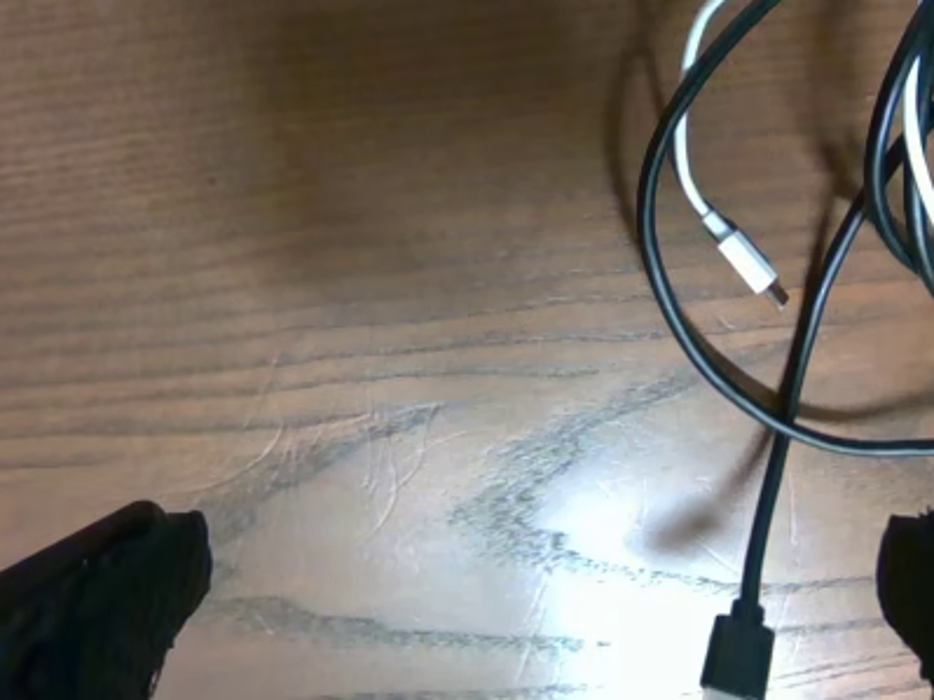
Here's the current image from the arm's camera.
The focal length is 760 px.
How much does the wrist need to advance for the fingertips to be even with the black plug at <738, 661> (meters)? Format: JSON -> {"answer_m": 0.06}
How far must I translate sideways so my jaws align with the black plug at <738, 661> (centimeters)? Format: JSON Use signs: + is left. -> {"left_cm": -5}
